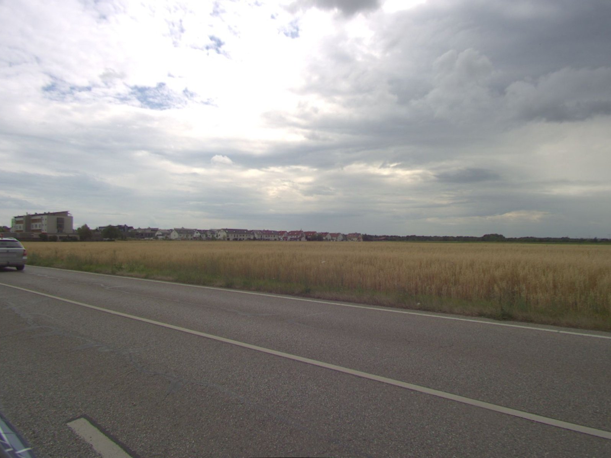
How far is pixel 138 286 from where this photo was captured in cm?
1190

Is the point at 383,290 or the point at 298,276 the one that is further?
the point at 298,276

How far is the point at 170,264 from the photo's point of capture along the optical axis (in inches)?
616

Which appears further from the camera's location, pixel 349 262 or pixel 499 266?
pixel 349 262

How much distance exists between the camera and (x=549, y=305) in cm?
755

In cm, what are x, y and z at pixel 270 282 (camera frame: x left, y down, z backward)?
(108, 159, -1159)

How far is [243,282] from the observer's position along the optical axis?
11723 mm

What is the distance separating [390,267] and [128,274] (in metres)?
10.9

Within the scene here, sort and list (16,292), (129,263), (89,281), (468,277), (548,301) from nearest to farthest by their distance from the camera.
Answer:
(548,301) < (468,277) < (16,292) < (89,281) < (129,263)

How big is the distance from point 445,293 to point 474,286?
0.65 metres

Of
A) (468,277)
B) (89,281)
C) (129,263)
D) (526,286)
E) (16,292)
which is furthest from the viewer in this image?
(129,263)

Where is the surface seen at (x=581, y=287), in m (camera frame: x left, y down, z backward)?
(-5.55, 1.15, -7.83)

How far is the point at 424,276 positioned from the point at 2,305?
31.7 ft

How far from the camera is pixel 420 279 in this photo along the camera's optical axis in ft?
32.2

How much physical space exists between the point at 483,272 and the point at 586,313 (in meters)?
2.48

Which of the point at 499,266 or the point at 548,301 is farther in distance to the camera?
the point at 499,266

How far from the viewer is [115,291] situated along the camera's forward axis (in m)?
10.8

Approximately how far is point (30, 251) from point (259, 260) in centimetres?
1033

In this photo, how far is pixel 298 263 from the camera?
1282 centimetres

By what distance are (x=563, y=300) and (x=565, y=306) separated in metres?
0.65

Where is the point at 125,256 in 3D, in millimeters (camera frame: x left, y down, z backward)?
(9343, 1388, -19461)

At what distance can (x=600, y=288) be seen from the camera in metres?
8.10

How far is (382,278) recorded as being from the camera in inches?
402
